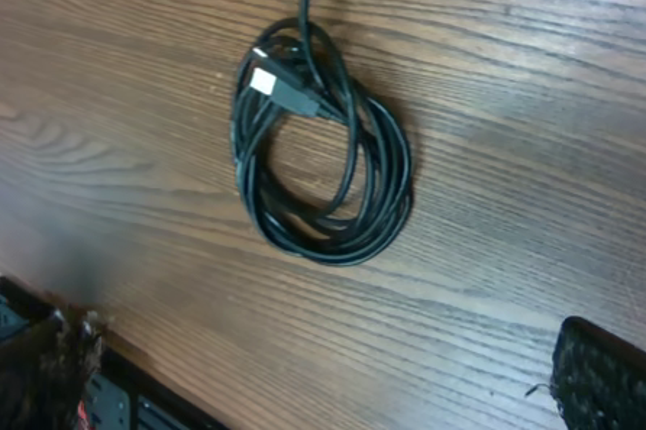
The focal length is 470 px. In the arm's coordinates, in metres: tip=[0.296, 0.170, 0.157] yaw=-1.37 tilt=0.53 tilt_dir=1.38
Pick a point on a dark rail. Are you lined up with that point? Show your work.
Dark rail: at (125, 394)
Spot straight below the gripper: (486, 168)
Error right in the picture ≈ -0.284 m
Error up in the picture ≈ -0.234 m
Picture right, in the arm's axes = (cos(yaw), sin(yaw)) = (cos(-1.37), sin(-1.37)) = (0.199, -0.980)
Picture up, in the arm's axes = (-sin(yaw), cos(yaw)) = (0.980, 0.199)
Move = error right × picture right + error up × picture up = -0.284 × (0.199, -0.980) + (-0.234) × (0.980, 0.199) = (-0.286, 0.232) m
New position = tip + move = (0.296, 0.170) + (-0.286, 0.232) = (0.010, 0.402) m
Distance to move = √((-0.286)² + 0.232²) = 0.368 m
Lined up (within 0.02 m)? 0.368 ≥ 0.02, so no
